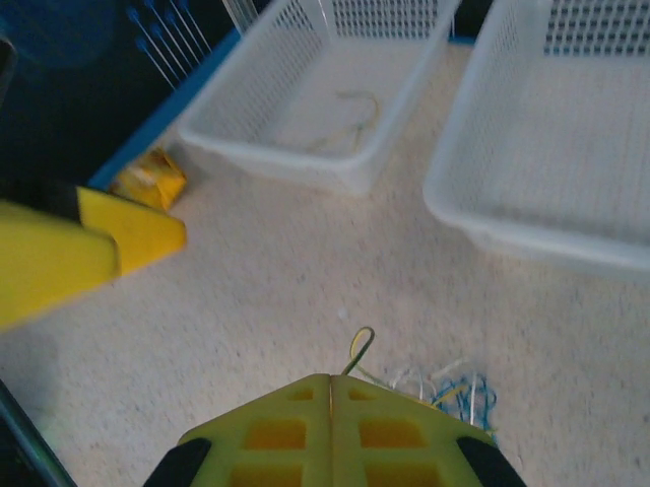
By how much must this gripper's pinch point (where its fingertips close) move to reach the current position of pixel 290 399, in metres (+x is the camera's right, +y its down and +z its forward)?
(-0.008, -0.005, -0.015)

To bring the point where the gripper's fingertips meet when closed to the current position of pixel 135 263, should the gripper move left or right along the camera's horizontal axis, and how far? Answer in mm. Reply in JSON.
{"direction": "left", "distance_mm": 108}

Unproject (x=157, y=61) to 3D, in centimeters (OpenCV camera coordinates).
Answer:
(-29.6, -32.8, 69.3)

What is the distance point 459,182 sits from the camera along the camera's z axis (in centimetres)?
35.9

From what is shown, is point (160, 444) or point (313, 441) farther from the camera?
point (160, 444)

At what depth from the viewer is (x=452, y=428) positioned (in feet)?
0.22

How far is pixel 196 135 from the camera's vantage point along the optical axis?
45.3cm

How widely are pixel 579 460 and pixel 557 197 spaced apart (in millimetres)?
234

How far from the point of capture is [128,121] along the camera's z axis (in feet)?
2.27

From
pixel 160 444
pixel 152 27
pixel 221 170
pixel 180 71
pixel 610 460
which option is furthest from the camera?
pixel 180 71

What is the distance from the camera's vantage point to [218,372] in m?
0.41

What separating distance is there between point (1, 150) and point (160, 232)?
52.3 centimetres

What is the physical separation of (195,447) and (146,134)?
0.74 m

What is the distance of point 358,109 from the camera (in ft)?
1.77

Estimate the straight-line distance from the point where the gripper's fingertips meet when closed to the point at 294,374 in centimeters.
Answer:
30.7

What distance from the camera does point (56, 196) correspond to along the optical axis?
211mm

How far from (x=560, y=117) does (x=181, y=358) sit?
0.50 meters

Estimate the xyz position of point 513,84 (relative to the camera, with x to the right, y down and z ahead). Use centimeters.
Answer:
(21.9, -19.1, 46.2)

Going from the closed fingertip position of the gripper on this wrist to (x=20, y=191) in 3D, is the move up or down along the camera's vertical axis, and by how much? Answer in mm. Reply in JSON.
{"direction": "up", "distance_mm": 63}

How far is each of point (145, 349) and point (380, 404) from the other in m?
0.44

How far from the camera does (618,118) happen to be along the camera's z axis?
415 millimetres

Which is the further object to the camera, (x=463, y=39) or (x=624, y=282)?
(x=463, y=39)

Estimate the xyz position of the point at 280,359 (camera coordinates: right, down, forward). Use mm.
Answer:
(-46, 112, 397)

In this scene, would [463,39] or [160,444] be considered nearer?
[160,444]

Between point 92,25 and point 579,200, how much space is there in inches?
27.59

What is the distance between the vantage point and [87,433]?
42.0 cm

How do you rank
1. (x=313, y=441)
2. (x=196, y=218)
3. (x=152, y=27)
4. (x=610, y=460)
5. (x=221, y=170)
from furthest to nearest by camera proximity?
(x=152, y=27)
(x=221, y=170)
(x=196, y=218)
(x=610, y=460)
(x=313, y=441)
